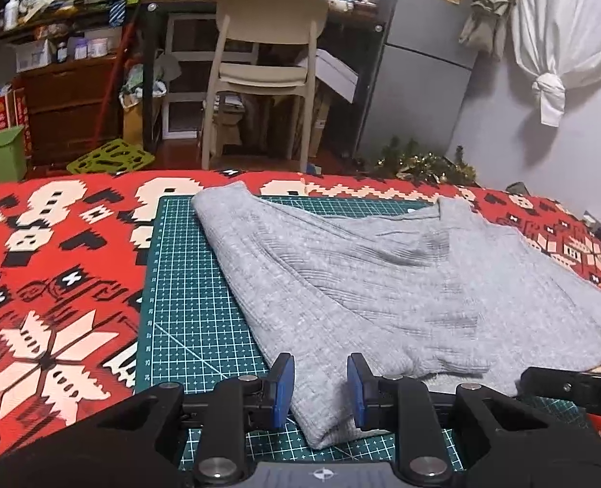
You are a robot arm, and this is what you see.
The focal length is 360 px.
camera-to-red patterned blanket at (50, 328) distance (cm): 18.9
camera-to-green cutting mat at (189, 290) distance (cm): 23.8
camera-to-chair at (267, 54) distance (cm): 158.3
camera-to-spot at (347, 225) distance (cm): 31.4
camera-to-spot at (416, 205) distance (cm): 39.7
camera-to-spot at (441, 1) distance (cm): 121.5
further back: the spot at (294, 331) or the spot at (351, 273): spot at (351, 273)
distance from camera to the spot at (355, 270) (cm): 25.7
